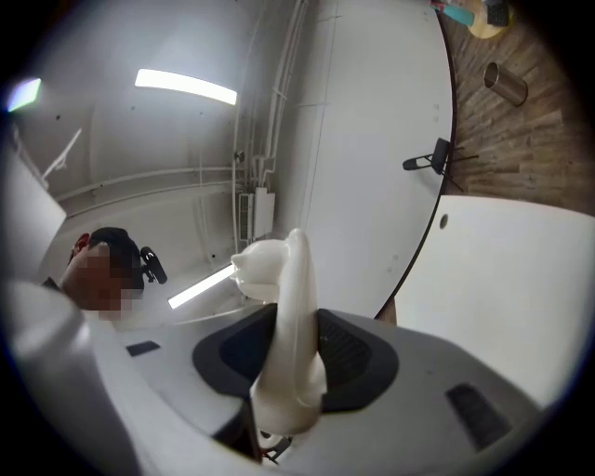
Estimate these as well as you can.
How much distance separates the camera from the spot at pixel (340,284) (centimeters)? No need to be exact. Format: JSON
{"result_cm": 287}
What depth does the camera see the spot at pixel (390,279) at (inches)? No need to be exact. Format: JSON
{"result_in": 89}
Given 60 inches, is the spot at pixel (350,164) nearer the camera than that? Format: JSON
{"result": false}
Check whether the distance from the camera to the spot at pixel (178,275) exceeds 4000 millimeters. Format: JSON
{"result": false}
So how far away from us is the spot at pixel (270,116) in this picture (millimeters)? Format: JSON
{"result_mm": 1795}
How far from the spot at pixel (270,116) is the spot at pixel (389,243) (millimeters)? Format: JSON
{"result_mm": 2838}
